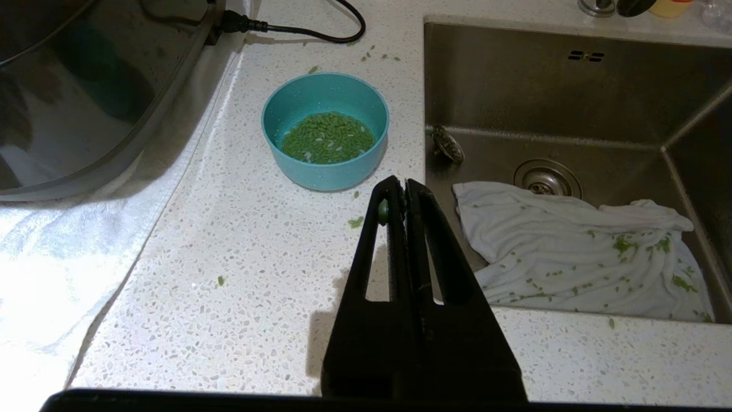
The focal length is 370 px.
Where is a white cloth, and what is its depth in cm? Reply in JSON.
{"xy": [578, 252], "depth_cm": 49.5}
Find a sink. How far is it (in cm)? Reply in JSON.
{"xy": [572, 85], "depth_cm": 53.0}
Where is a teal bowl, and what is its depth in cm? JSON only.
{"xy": [326, 129], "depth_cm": 34.5}
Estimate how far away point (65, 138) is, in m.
0.224
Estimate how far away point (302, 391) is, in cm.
24.4
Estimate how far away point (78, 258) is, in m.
0.282
